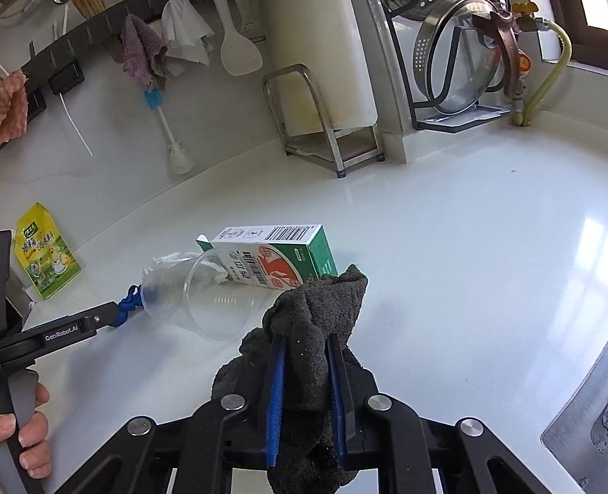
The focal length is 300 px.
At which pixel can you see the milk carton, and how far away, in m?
[283, 256], 0.221 m

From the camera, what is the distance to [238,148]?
562 mm

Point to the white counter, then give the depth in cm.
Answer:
(473, 246), 22.4 cm

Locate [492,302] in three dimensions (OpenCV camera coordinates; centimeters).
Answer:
(13.0, 3.5, 17.4)

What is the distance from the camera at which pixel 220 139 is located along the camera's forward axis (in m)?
0.539

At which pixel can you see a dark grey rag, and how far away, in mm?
[317,329], 110 mm

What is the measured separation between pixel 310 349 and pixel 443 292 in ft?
0.446

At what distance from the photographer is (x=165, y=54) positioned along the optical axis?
0.371 metres

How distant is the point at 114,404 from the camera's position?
19.3cm

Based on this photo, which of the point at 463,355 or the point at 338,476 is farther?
the point at 463,355

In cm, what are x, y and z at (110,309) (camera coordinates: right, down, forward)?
(-17.7, 5.3, 22.9)

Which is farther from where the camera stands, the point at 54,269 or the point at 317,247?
the point at 54,269

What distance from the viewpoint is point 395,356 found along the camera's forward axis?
16.8cm

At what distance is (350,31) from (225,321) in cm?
32.1

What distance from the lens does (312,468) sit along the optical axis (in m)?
0.084

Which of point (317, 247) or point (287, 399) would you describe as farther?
point (317, 247)

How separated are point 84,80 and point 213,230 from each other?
16.01 inches

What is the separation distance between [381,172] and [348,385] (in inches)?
13.91

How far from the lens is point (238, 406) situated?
70 mm

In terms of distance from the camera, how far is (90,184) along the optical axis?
1.525 ft
